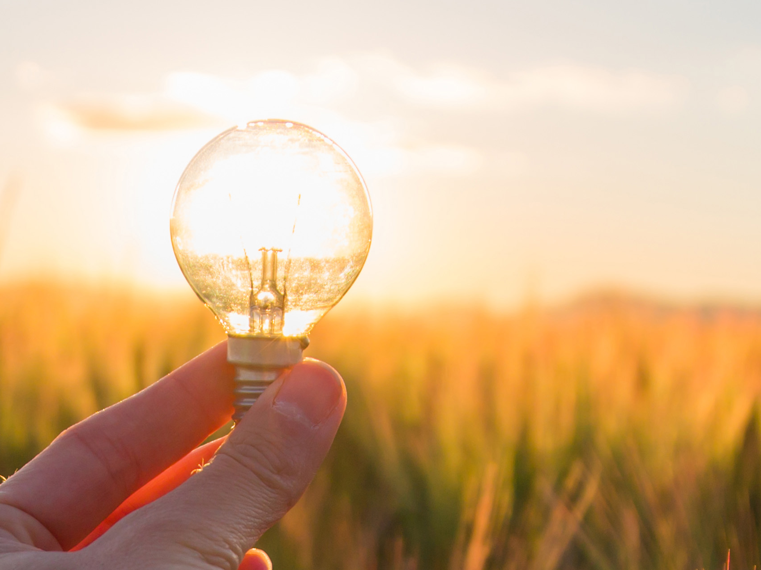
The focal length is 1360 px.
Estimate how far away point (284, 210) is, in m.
0.303
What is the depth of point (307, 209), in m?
0.304
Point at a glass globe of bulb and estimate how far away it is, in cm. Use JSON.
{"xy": [271, 239], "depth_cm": 30.6}
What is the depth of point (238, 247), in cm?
30.7
